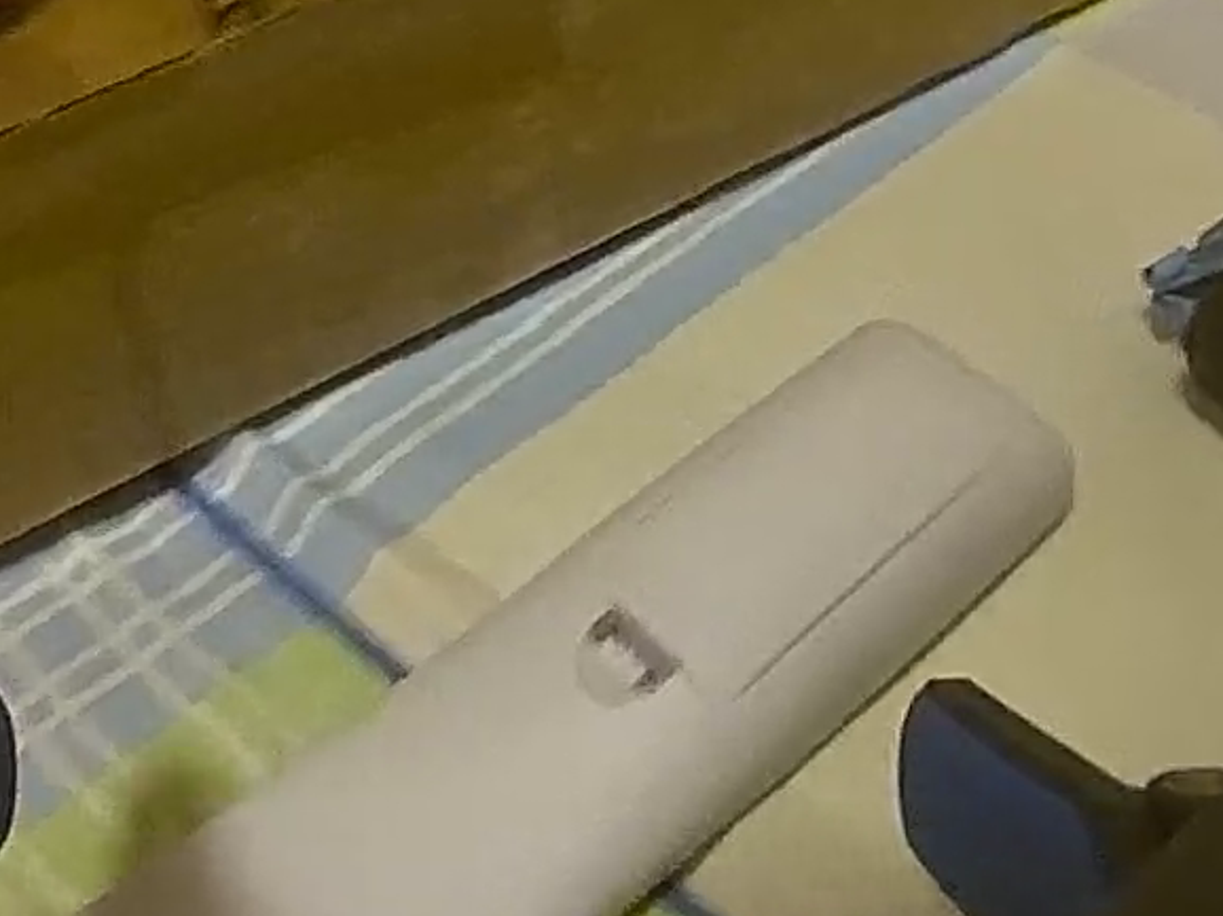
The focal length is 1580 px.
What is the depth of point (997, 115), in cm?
26.2
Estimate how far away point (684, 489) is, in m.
0.190
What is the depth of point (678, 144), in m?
0.233
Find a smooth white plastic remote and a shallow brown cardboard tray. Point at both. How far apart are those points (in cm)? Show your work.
Smooth white plastic remote: at (426, 866), depth: about 16.4 cm
Shallow brown cardboard tray: at (98, 235), depth: about 18.1 cm
Difference across the image: about 7.9 cm
Depth difference = 18.1 - 16.4 = 1.7 cm
Distance = sqrt(difference across the image^2 + depth difference^2) = sqrt(7.9^2 + 1.7^2) = 8.1 cm
